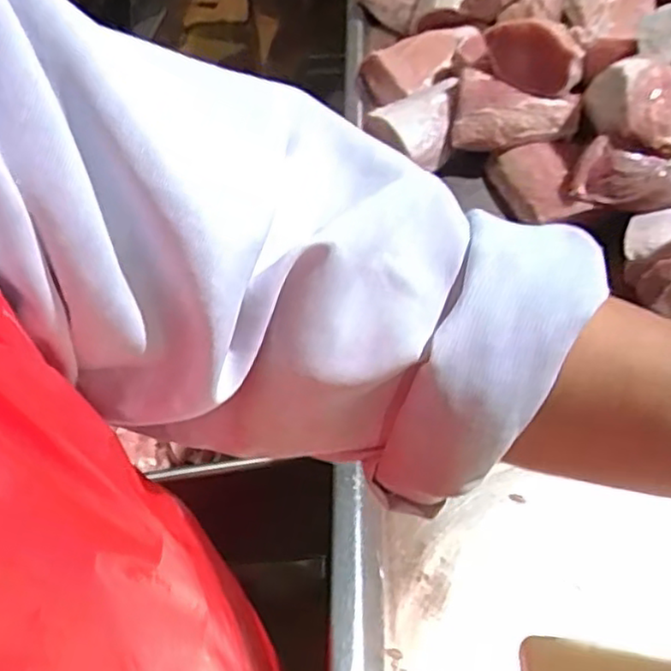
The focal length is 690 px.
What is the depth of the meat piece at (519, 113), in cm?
89.4
